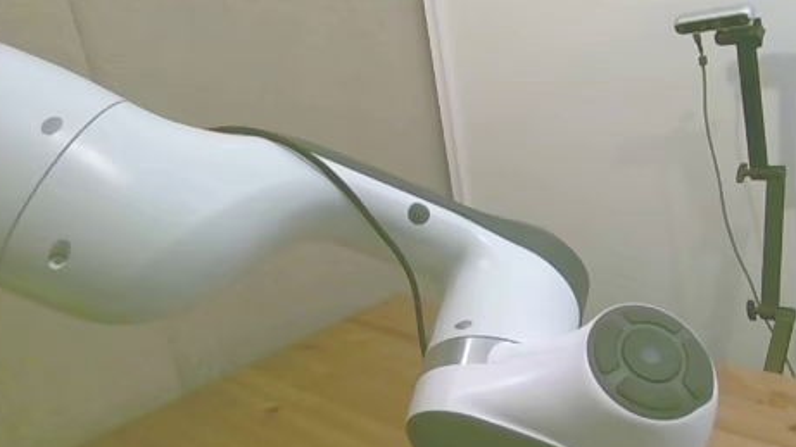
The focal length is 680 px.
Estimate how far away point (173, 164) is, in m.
0.33
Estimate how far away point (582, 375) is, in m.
0.35
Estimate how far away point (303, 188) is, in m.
0.38
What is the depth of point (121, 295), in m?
0.32
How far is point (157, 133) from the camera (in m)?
0.33
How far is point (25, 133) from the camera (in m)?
0.30
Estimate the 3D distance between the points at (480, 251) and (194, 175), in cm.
18.2
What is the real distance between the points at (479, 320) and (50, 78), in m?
0.25
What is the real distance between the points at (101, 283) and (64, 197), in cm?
4.2
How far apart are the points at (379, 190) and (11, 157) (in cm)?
18.7
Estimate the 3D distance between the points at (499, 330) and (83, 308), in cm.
21.6
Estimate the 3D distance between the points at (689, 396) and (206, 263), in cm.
25.2
